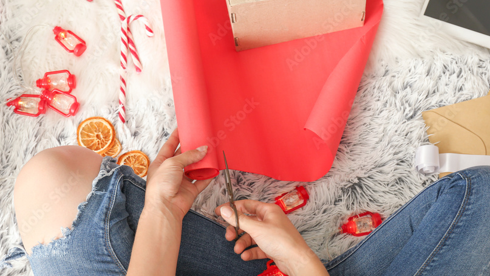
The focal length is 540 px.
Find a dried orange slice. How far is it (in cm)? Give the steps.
Pixel: (96, 134)
Edge pixels: (77, 129), (114, 138)
Size in the image = √((114 − 77)² + (138 − 129)²) = 38 px
Actual size ≈ 5.2 cm
Depth = focal length × actual size / size in the image = 540 × 5.2 / 38 = 73.9 cm
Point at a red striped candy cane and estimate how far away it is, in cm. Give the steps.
Pixel: (125, 57)
Edge pixels: (119, 118), (135, 14)
Size in the image = √((135 − 119)² + (118 − 14)²) = 105 px
Actual size ≈ 14.8 cm
Depth = focal length × actual size / size in the image = 540 × 14.8 / 105 = 76.1 cm
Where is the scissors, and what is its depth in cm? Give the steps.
Pixel: (231, 196)
Edge pixels: (223, 150), (236, 240)
Size in the image = √((236 − 223)² + (240 − 150)²) = 91 px
Actual size ≈ 10.1 cm
Depth = focal length × actual size / size in the image = 540 × 10.1 / 91 = 59.9 cm
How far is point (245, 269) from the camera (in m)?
0.64
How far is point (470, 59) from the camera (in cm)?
74.4
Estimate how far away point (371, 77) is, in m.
0.74
